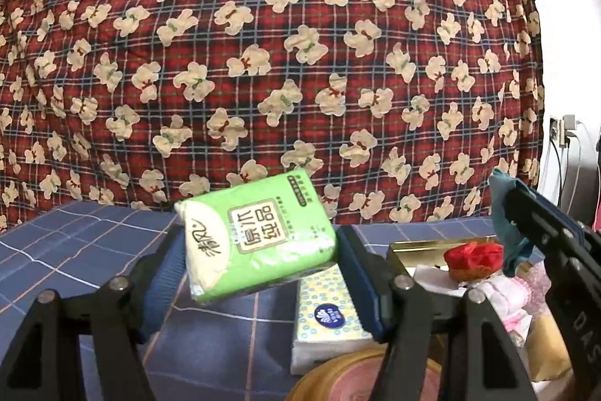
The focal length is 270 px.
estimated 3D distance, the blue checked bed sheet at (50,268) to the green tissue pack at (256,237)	13.1in
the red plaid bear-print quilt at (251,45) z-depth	17.5in
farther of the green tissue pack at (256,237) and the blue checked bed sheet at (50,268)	the blue checked bed sheet
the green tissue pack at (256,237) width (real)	2.5in
